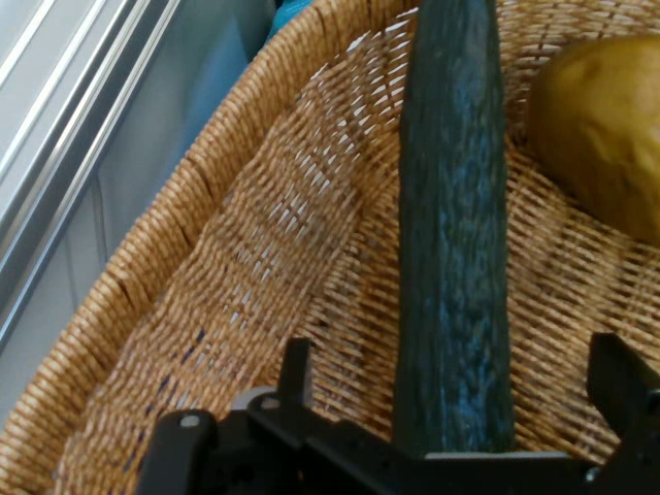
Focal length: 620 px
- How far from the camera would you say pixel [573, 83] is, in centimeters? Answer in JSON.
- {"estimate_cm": 22.7}
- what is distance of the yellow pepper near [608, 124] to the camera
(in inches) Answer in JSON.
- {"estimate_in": 8.5}
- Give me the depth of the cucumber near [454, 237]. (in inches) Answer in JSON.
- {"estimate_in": 7.7}
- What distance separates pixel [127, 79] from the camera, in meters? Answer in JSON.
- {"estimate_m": 0.385}
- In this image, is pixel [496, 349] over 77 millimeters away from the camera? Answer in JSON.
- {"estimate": true}
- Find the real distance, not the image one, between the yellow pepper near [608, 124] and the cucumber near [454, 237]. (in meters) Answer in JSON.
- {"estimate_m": 0.073}
